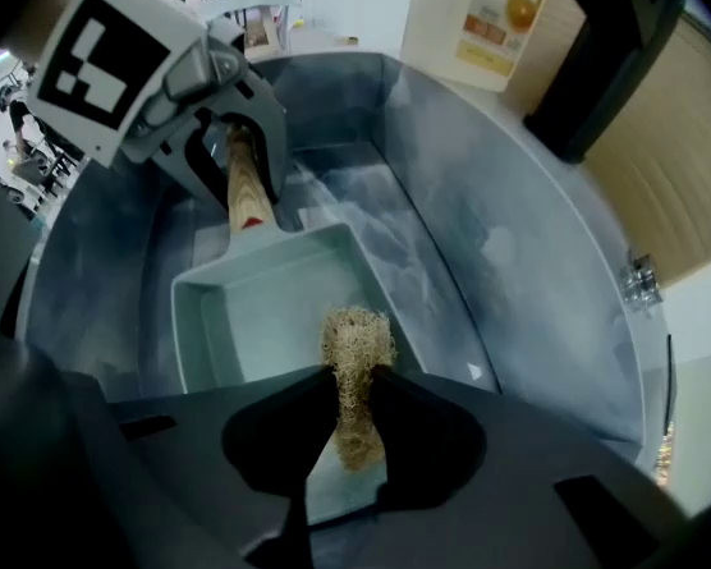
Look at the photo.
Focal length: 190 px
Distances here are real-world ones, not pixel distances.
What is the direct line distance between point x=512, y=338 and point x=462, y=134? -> 16.7 centimeters
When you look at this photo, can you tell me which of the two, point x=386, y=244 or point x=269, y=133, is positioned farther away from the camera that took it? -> point x=386, y=244
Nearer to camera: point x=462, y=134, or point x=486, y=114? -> point x=486, y=114
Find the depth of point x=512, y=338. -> 12.8 centimeters
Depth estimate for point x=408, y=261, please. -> 19.5 centimeters
